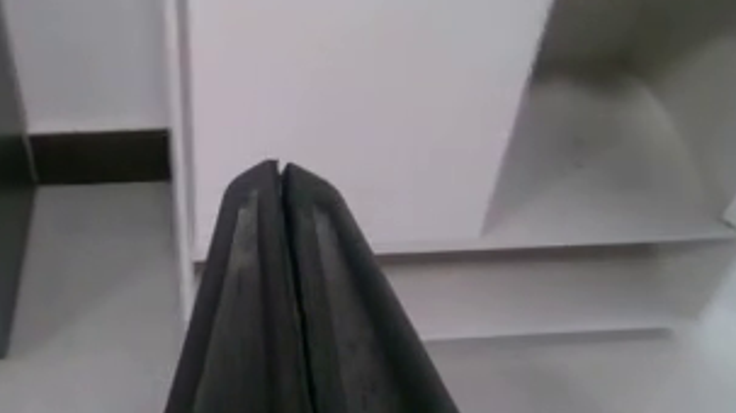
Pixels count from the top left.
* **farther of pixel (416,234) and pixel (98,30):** pixel (98,30)
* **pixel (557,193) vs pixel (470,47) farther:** pixel (557,193)
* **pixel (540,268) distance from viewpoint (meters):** 0.78
